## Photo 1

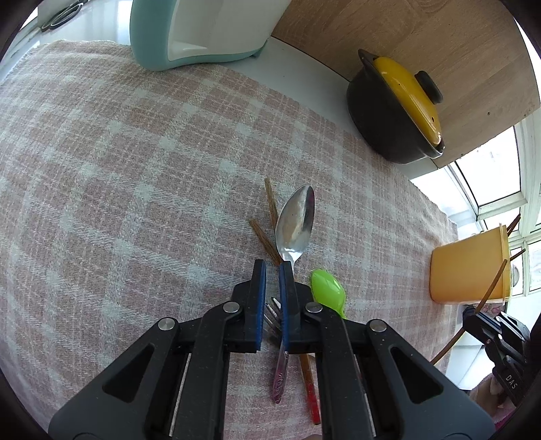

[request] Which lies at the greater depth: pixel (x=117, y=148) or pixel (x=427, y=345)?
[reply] Pixel (x=427, y=345)
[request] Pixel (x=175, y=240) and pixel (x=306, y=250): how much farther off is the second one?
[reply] Around 3.9 centimetres
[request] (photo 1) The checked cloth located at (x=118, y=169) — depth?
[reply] Around 11.0 centimetres
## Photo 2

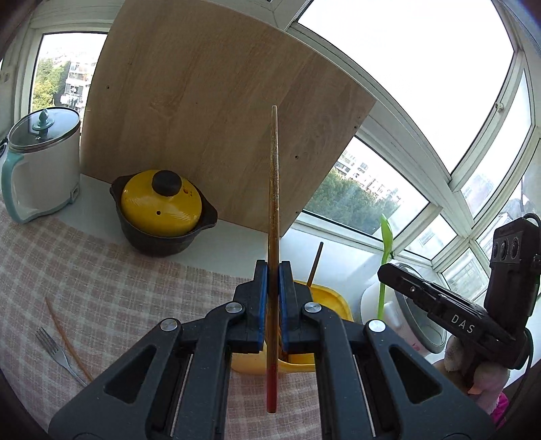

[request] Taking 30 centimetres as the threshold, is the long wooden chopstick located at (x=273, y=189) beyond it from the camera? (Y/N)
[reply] N
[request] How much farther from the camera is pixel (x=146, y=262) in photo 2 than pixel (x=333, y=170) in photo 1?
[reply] 10.8 centimetres
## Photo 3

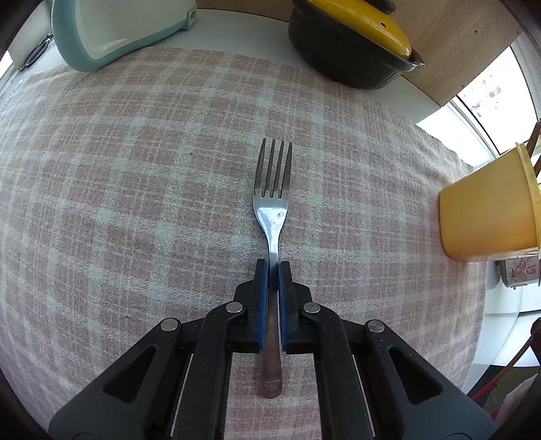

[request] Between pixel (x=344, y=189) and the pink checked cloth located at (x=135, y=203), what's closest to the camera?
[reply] The pink checked cloth located at (x=135, y=203)
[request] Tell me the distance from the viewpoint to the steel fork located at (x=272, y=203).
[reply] Around 13.7 centimetres
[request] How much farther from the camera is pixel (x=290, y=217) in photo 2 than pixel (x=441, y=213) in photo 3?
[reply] 32.7 centimetres
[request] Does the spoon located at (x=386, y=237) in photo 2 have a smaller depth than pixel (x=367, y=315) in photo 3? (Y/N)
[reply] N
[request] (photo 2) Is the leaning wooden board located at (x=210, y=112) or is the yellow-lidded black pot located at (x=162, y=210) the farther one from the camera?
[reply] The leaning wooden board
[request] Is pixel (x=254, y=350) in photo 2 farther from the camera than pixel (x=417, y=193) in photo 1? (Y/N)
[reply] N
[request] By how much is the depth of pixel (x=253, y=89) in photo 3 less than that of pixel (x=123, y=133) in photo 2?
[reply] 14.8 centimetres
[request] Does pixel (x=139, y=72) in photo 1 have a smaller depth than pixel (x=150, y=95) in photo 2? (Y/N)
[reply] Y
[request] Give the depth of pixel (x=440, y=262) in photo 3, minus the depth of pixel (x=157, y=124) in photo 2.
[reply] -14.1 centimetres
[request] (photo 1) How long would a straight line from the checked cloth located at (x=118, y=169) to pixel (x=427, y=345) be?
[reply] Around 44.3 centimetres
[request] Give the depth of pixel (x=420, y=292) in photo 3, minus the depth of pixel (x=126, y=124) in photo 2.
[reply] -13.9 centimetres
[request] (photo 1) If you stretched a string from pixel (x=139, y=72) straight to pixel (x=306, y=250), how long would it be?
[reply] Around 21.8 centimetres
